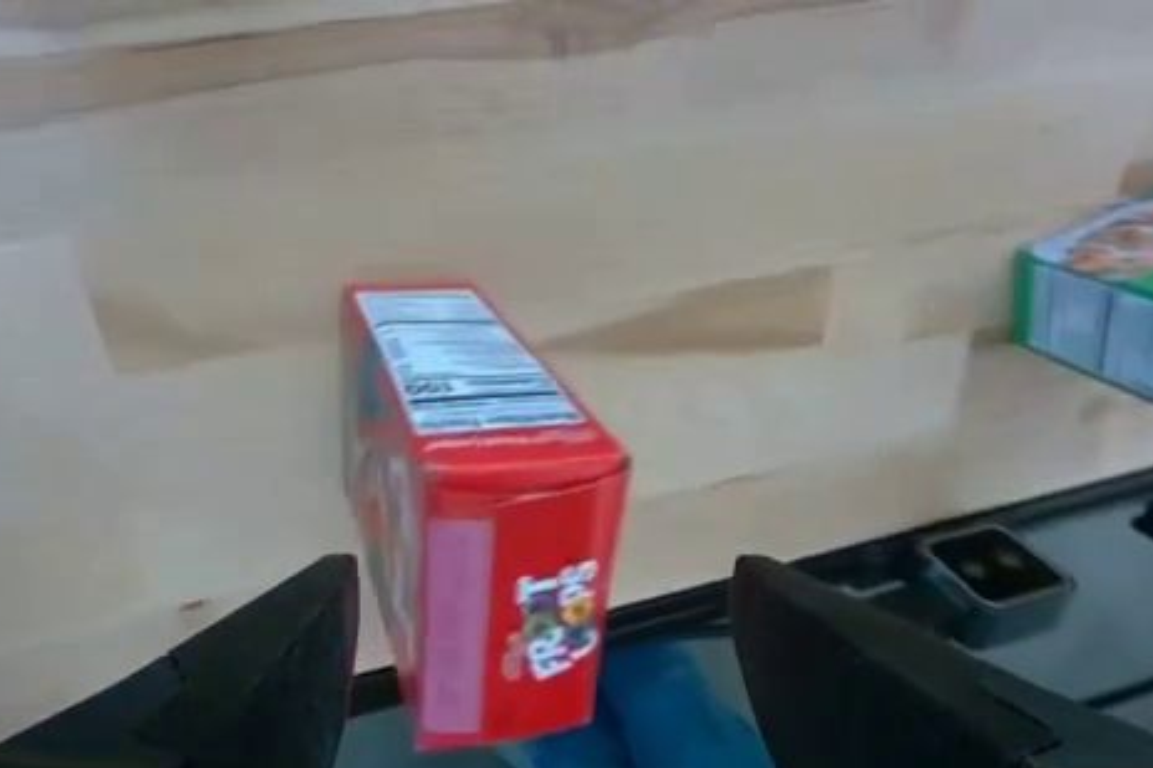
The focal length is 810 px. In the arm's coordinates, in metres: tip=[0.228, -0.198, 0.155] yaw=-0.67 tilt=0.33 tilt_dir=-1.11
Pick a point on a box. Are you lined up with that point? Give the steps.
Box: pixel (485, 463)
Going straight down, the gripper lands at: (437, 403)
Gap right in the image ≈ 0.004 m
Gap up in the image ≈ -0.005 m
Image right, in the arm's axes = (cos(yaw), sin(yaw)) = (cos(-0.67), sin(-0.67)) = (0.784, -0.621)
Image up, in the arm's axes = (-sin(yaw), cos(yaw)) = (0.621, 0.784)
Move = gap right × image right + gap up × image up = 0.004 × (0.784, -0.621) + (-0.005) × (0.621, 0.784) = (0.000, -0.006) m
Target = tip + move = (0.228, -0.198) + (0.000, -0.006) = (0.228, -0.204) m
Length of the move = √(0.000² + (-0.006)²) = 0.006 m
Lined up (within 0.02 m)? 0.006 < 0.02, so yes
